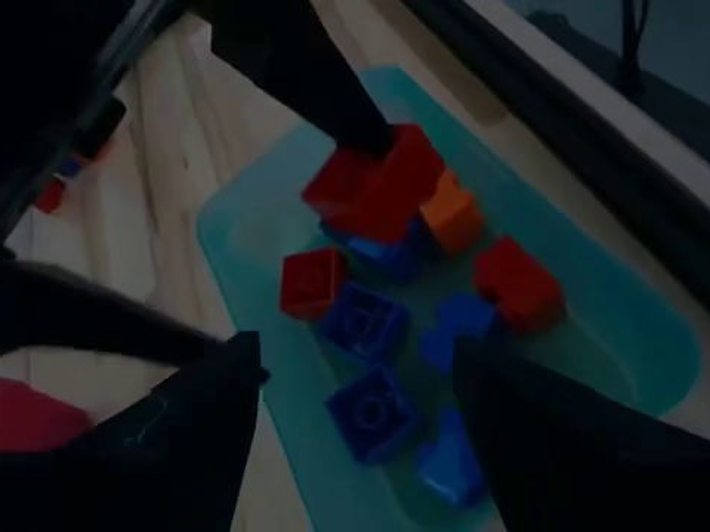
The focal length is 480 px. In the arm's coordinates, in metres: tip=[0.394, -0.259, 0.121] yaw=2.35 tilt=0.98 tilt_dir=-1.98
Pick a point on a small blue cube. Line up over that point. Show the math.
Small blue cube: pixel (447, 464)
Spot straight below the gripper: (480, 438)
Offset right in the picture ≈ -0.007 m
Offset up in the picture ≈ -0.014 m
Picture right, in the arm's axes = (cos(yaw), sin(yaw)) = (cos(2.35), sin(2.35)) = (-0.703, 0.711)
Picture up, in the arm's axes = (-sin(yaw), cos(yaw)) = (-0.711, -0.703)
Move = offset right * picture right + offset up * picture up = -0.007 * (-0.703, 0.711) + (-0.014) * (-0.711, -0.703) = (0.015, 0.005) m
Target = tip + move = (0.394, -0.259) + (0.015, 0.005) = (0.409, -0.254) m
Length of the move = sqrt(0.015^2 + 0.005^2) = 0.016 m
Already lined up (within 0.02 m)? 0.016 < 0.02, so yes
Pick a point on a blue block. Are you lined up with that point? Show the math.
Blue block: pixel (372, 408)
Spot straight below the gripper: (480, 438)
Offset right in the picture ≈ -0.040 m
Offset up in the picture ≈ 0.012 m
Picture right, in the arm's axes = (cos(yaw), sin(yaw)) = (cos(2.35), sin(2.35)) = (-0.703, 0.711)
Picture up, in the arm's axes = (-sin(yaw), cos(yaw)) = (-0.711, -0.703)
Move = offset right * picture right + offset up * picture up = -0.040 * (-0.703, 0.711) + 0.012 * (-0.711, -0.703) = (0.020, -0.037) m
Target = tip + move = (0.394, -0.259) + (0.020, -0.037) = (0.414, -0.296) m
Length of the move = sqrt(0.020^2 + (-0.037)^2) = 0.042 m
Lined up (within 0.02 m)? 0.042 >= 0.02, so no
